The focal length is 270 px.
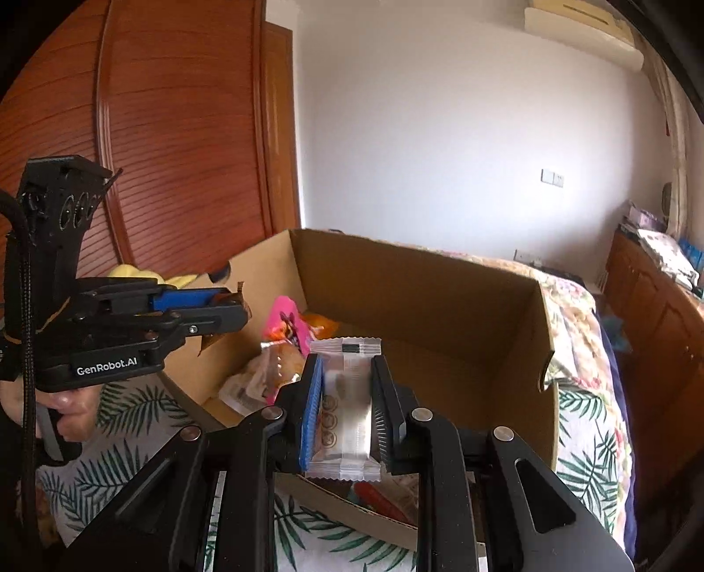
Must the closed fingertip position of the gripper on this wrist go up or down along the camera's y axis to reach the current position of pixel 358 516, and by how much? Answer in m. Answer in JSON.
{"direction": "down", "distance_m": 0.063}

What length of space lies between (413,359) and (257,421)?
0.857 ft

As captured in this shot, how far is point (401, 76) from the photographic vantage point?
1376 millimetres

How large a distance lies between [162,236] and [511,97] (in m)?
1.997

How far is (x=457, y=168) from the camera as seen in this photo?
156.1cm

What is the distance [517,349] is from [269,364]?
0.229 metres

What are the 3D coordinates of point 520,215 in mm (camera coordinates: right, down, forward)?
(1185, -512, 1503)

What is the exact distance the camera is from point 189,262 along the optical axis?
891mm

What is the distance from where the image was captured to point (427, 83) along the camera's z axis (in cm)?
133.1

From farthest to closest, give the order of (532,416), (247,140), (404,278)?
(247,140) > (404,278) > (532,416)

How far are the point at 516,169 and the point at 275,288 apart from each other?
176.8cm

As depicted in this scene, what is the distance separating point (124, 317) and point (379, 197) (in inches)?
78.56

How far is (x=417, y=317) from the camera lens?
303 mm

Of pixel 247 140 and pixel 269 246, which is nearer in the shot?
pixel 269 246

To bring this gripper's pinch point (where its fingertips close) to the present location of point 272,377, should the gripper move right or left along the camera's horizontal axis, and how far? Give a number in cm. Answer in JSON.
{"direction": "left", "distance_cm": 6.5}

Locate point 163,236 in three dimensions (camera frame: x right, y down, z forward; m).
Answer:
(-0.619, -0.189, 0.761)

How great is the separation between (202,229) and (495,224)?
1.745 meters

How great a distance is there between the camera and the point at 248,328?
0.302m

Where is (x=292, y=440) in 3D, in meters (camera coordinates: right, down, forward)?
(-0.015, 0.042, 0.067)

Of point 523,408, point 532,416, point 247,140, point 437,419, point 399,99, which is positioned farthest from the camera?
point 399,99

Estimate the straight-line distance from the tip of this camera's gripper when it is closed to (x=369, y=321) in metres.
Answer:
0.216

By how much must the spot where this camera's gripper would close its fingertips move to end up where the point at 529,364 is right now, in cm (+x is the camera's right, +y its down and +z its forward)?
(14.2, 2.0, 4.0)

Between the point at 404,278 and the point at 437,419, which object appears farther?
the point at 404,278

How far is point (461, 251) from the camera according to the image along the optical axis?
184.3cm

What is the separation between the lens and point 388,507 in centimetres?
15.4

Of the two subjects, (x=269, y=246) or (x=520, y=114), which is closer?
(x=269, y=246)

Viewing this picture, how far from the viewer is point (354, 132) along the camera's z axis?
1741mm
